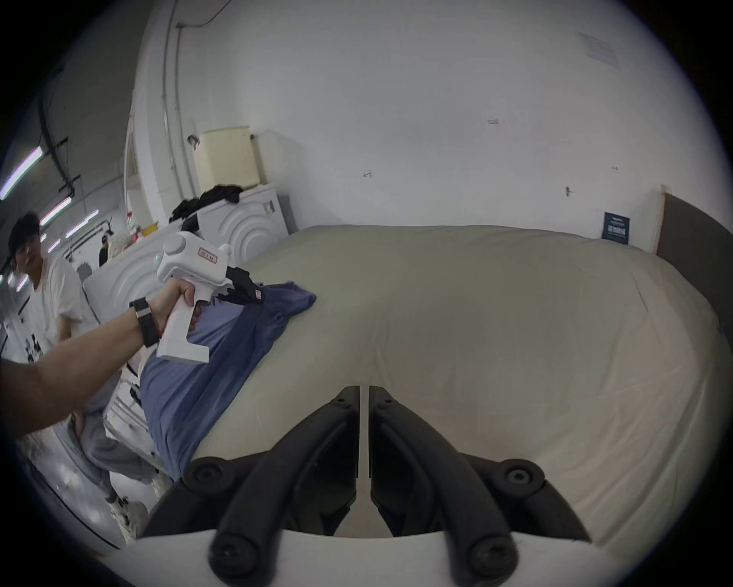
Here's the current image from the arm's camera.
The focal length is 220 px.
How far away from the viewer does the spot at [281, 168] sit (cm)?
123.9 cm.
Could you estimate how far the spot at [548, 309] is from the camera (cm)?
The depth is 33.2 cm.
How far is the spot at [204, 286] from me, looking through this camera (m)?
I'd estimate 0.272 m.
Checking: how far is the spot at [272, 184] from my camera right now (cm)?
116.1 cm or so.
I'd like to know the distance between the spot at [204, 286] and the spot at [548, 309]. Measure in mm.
About 611 mm.
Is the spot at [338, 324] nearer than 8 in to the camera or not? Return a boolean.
False
